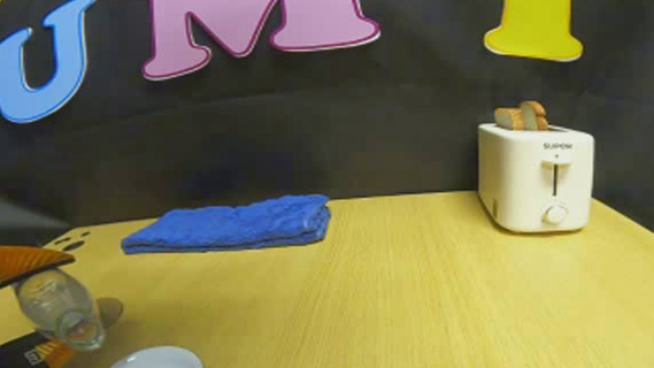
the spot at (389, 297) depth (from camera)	15 inches.
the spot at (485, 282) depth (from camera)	14 inches.
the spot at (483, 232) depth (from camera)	20 inches.
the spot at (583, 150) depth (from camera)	17 inches.
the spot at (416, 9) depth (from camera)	21 inches.
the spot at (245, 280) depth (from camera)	18 inches.
